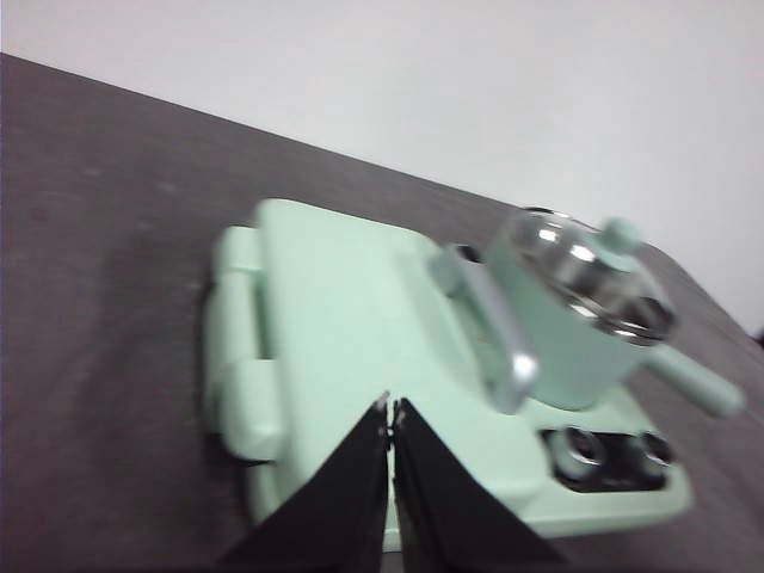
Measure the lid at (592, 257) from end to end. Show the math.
True span ≈ 14.7 cm
Edge pixels: (540, 208), (669, 330)
Span in the image = √((669 − 540)² + (330 − 208)²) = 178 px
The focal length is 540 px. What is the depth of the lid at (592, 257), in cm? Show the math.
Depth = focal length × true span / span in the image = 540 × 14.7 / 178 = 44.6 cm
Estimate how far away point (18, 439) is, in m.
0.290
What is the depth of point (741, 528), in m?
0.516
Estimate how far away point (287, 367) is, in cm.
29.8
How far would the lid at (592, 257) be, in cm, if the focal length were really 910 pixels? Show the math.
Depth = focal length × true span / span in the image = 910 × 14.7 / 178 = 75.2 cm
